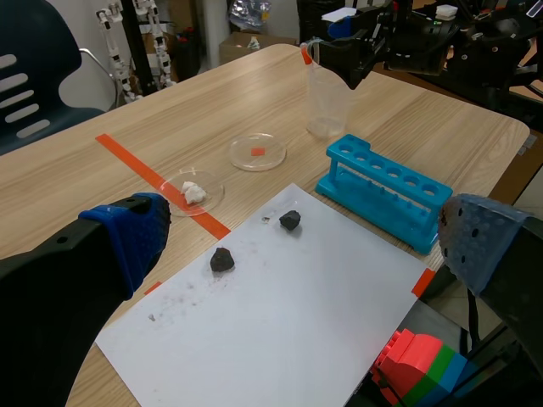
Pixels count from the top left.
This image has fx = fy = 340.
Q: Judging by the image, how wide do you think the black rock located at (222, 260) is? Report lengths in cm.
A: 2.5 cm
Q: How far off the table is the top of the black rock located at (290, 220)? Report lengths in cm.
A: 2.0 cm
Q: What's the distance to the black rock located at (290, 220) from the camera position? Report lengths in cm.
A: 40.7 cm
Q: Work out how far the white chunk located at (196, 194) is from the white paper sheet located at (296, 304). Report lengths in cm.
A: 20.3 cm
